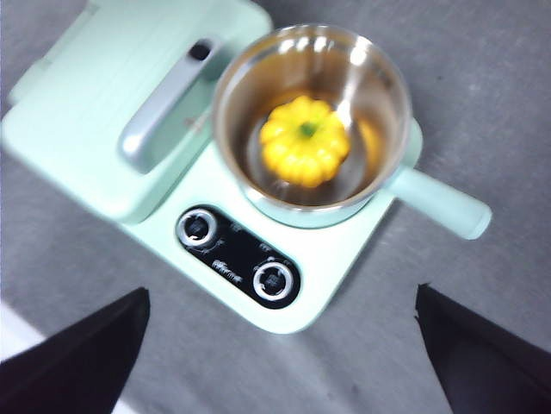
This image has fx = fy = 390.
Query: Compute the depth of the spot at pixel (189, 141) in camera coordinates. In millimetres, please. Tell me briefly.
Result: Estimated at 367 mm.
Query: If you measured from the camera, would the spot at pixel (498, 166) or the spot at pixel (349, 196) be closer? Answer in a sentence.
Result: The spot at pixel (349, 196) is nearer the lens.
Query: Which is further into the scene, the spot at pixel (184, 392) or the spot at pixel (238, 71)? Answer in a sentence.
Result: It would be the spot at pixel (184, 392).
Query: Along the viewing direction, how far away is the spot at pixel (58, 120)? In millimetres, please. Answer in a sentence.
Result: It's roughly 371 mm from the lens.
